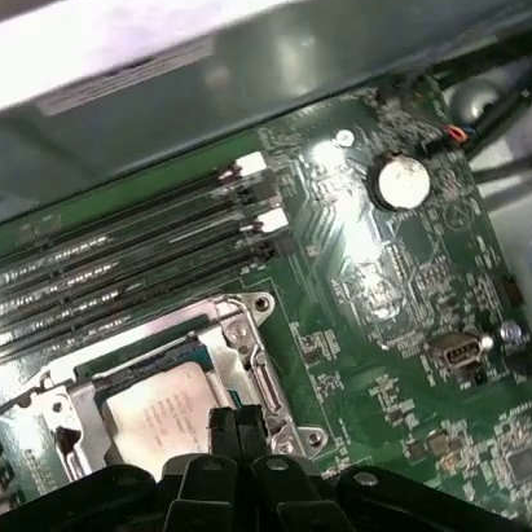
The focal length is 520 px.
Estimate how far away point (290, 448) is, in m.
0.189
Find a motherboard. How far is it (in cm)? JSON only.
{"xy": [374, 339], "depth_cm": 19.8}
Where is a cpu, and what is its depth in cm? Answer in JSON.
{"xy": [161, 408], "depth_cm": 18.4}
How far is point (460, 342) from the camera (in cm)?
18.7
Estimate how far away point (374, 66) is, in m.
0.179
